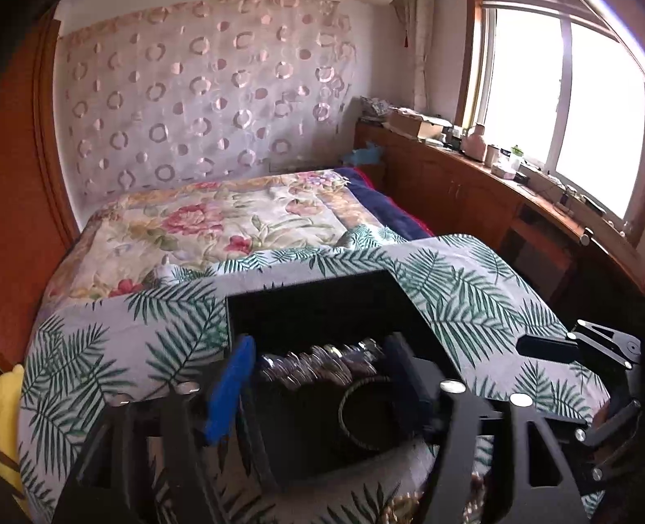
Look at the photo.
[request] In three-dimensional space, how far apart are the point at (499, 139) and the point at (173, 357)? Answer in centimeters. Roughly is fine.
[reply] ~192 cm
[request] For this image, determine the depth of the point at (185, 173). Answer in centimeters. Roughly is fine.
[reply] ~163 cm
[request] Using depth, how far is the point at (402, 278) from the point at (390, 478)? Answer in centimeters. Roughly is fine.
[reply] ~21 cm
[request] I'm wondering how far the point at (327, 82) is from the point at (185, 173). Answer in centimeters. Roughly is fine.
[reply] ~129 cm
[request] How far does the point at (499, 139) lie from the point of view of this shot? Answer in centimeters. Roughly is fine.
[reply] ~124 cm
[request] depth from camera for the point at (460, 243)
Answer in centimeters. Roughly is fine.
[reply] ~36 cm
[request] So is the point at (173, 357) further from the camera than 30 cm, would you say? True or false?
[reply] false
